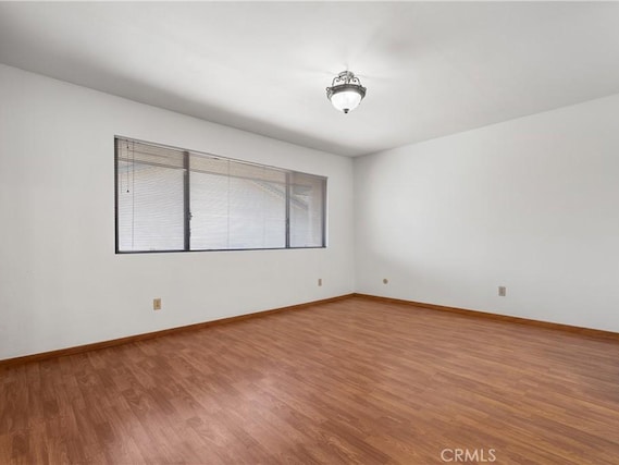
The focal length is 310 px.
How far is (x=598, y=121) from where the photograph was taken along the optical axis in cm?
341

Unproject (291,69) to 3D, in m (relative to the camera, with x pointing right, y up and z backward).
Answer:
(-0.16, 1.41, -2.68)

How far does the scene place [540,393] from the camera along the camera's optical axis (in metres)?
2.14

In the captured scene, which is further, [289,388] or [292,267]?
[292,267]

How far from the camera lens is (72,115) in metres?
2.89

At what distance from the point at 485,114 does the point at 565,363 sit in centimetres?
277

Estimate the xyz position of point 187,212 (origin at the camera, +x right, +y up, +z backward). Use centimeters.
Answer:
(-145, 23, -366)

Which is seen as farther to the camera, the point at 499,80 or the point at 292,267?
the point at 292,267

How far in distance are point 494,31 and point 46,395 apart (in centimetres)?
402

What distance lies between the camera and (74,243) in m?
2.87

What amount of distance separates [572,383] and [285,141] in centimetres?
414

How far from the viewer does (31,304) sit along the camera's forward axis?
8.66 feet

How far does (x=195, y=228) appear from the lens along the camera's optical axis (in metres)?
3.74

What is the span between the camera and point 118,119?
3.16m

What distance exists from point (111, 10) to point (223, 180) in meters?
2.20

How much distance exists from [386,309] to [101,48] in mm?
4425

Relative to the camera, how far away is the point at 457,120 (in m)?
3.97

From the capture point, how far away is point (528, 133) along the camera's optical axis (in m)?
3.86

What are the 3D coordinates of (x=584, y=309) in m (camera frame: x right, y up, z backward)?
(3.05, -0.86, -3.50)

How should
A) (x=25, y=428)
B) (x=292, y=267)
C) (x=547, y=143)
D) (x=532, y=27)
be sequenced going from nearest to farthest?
(x=25, y=428) → (x=532, y=27) → (x=547, y=143) → (x=292, y=267)

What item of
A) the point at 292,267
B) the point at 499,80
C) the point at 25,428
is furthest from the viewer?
the point at 292,267

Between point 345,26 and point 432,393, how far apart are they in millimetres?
2581

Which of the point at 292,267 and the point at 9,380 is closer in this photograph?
the point at 9,380
